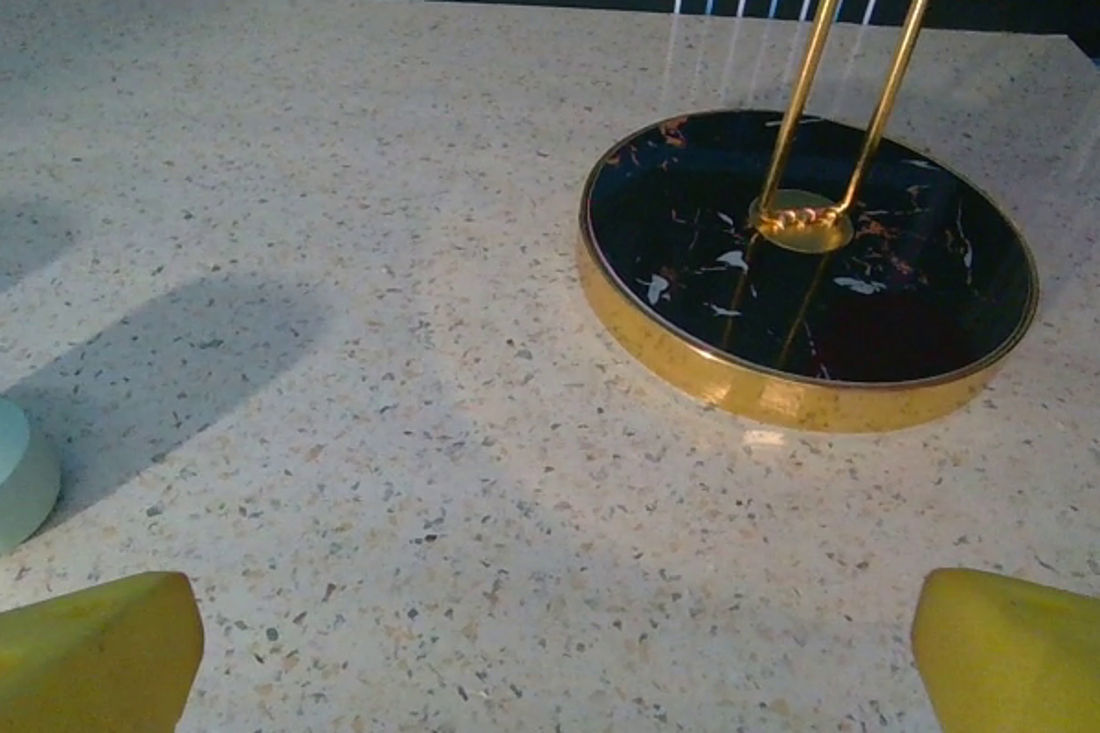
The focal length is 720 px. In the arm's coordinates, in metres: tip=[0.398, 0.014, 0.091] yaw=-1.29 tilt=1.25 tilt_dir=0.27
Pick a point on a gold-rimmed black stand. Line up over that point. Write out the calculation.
Gold-rimmed black stand: pixel (808, 263)
Spot straight below the gripper: below the picture
Error right in the picture ~ 0.086 m
Error up in the picture ~ 0.145 m
Picture right, in the arm's axes = (cos(yaw), sin(yaw)) = (cos(-1.29), sin(-1.29)) = (0.277, -0.961)
Picture up, in the arm's axes = (-sin(yaw), cos(yaw)) = (0.961, 0.277)
Move = error right * picture right + error up * picture up = 0.086 * (0.277, -0.961) + 0.145 * (0.961, 0.277) = (0.163, -0.042) m
Goal = tip + move = (0.398, 0.014) + (0.163, -0.042) = (0.561, -0.028) m
Length of the move = sqrt(0.163**2 + (-0.042)**2) = 0.168 m
Lined up before moving (within 0.02 m)? 0.168 >= 0.02, so no
